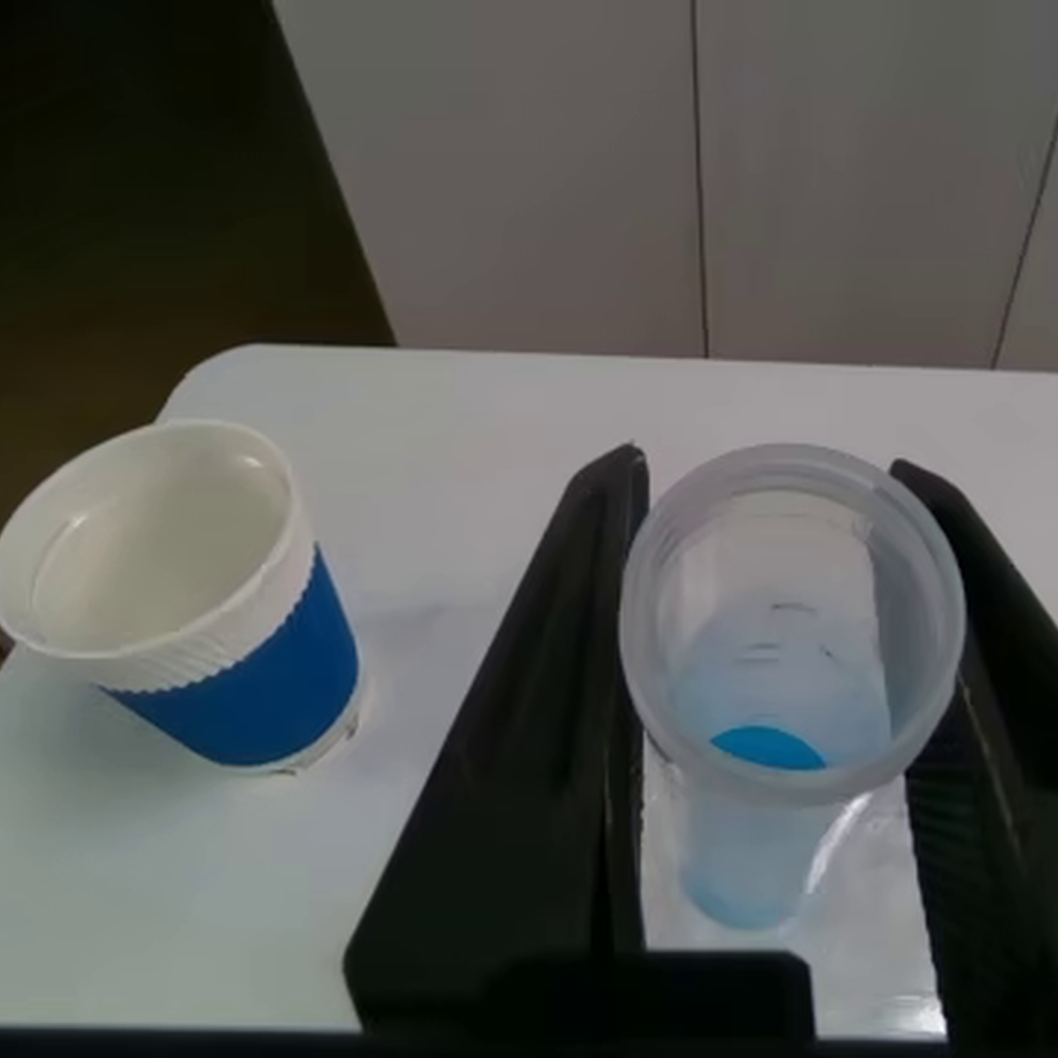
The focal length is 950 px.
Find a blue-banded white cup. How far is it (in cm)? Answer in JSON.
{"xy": [186, 601], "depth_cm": 24.9}
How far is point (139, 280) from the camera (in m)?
1.77
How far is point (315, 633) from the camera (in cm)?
26.8
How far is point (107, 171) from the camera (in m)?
2.01
